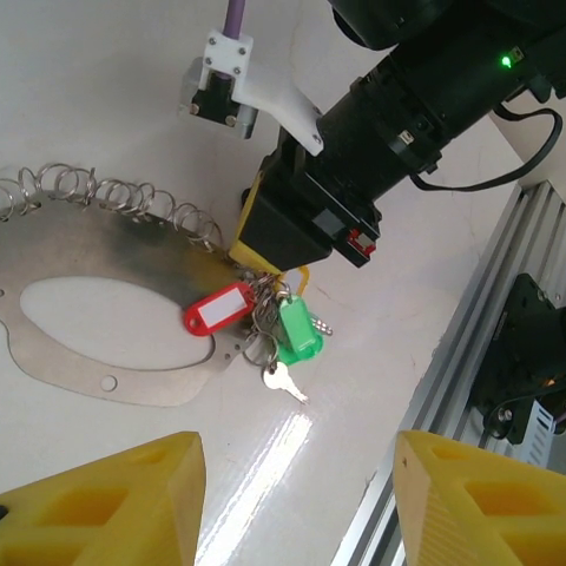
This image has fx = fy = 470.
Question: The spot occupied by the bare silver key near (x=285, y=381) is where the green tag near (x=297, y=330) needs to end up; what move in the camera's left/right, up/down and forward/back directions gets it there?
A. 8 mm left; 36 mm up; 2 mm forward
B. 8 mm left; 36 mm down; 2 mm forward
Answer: B. 8 mm left; 36 mm down; 2 mm forward

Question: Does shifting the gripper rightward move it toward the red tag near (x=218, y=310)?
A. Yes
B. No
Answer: B. No

